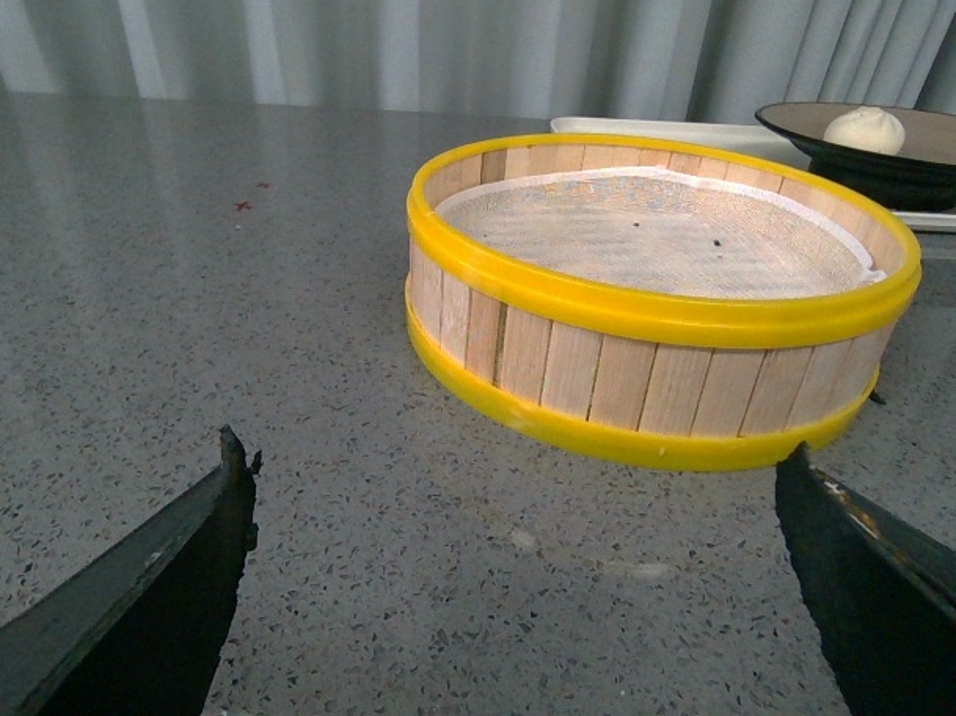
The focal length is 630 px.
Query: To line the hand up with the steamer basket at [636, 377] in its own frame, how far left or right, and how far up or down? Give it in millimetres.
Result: 51 mm right, then 41 mm down.
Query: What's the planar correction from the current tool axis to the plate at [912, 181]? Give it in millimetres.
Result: 291 mm right, then 38 mm down.
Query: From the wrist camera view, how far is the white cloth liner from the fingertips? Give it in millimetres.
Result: Approx. 283 mm.
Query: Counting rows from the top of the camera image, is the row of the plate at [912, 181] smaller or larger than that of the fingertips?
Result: Smaller.
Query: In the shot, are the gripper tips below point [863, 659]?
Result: No.
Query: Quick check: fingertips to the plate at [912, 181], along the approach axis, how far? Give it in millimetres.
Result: Approx. 326 mm.
